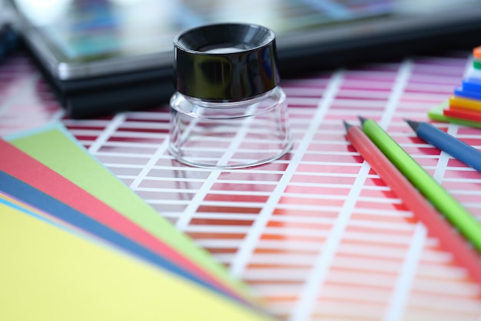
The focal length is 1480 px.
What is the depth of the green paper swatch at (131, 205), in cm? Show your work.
Edge pixels: (9, 135), (244, 290)
True size ≈ 10.2 cm
Size in the image = √((244 − 9)² + (290 − 135)²) = 282 px
Distance = focal length × true size ÷ size in the image = 1480 × 10.2 ÷ 282 = 53.5 cm
